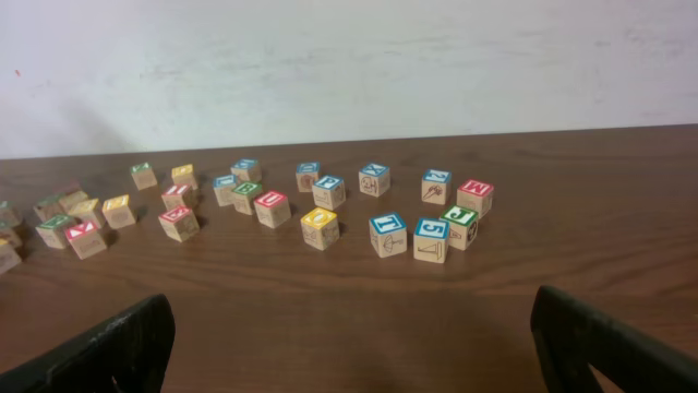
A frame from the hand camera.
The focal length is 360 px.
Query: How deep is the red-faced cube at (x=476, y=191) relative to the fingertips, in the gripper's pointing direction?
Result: Approx. 28.4 cm.
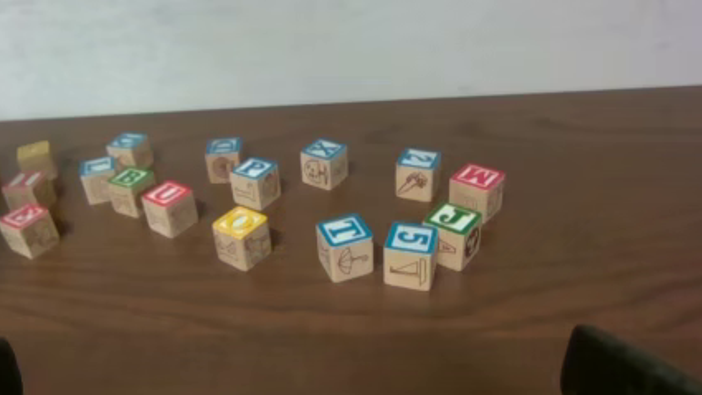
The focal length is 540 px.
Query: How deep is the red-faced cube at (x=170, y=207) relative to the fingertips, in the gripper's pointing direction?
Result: Approx. 29.5 cm.
